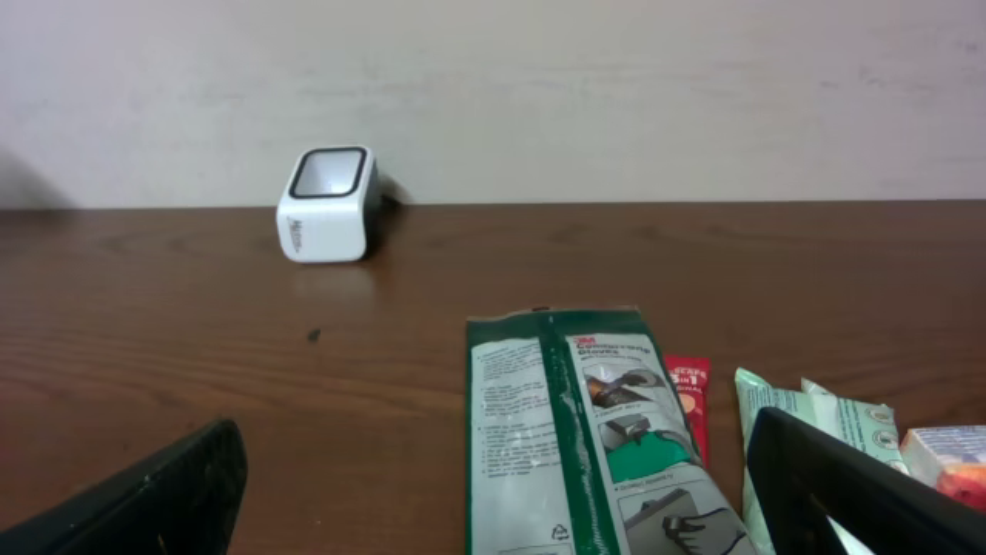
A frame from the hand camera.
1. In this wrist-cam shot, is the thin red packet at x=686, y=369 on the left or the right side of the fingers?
right
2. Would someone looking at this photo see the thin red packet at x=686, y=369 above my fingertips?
yes
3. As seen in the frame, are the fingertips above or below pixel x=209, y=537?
above
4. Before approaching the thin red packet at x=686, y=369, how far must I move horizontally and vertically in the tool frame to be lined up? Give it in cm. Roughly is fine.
right: 13 cm, then down: 13 cm
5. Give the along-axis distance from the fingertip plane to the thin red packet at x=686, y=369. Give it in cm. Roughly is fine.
21 cm
